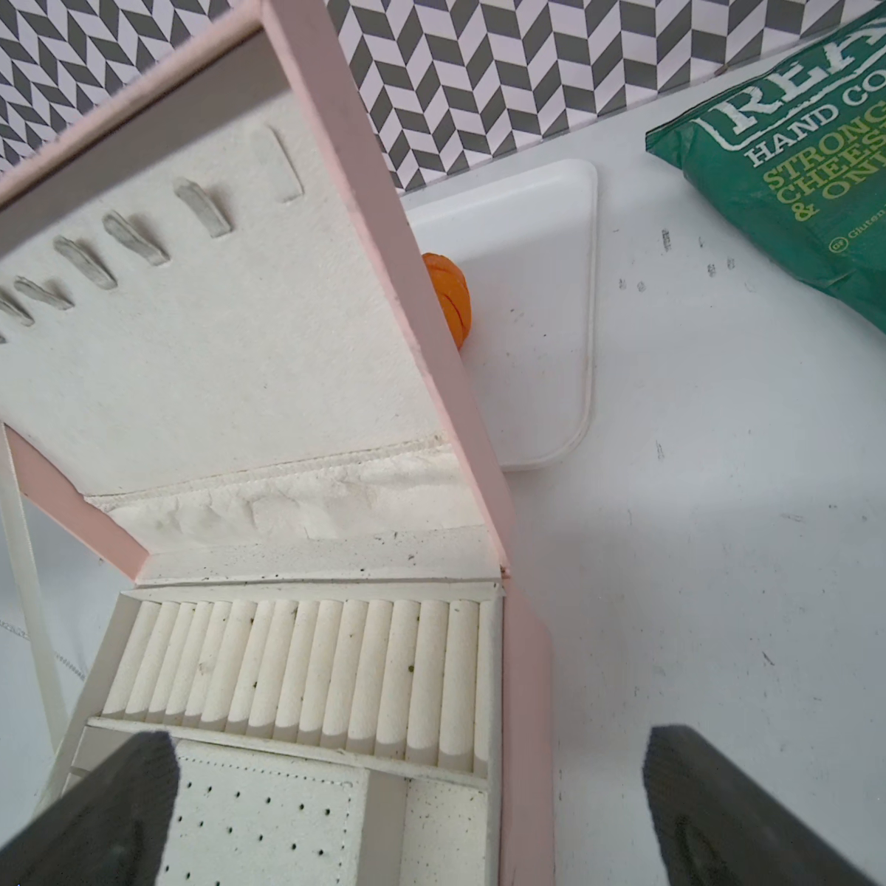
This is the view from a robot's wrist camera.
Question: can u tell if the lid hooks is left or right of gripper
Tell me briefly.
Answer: Should be left.

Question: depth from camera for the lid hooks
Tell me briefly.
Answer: Maybe 146 millimetres.

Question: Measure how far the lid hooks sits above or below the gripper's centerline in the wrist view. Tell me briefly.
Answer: Moving 78 millimetres up aligns it.

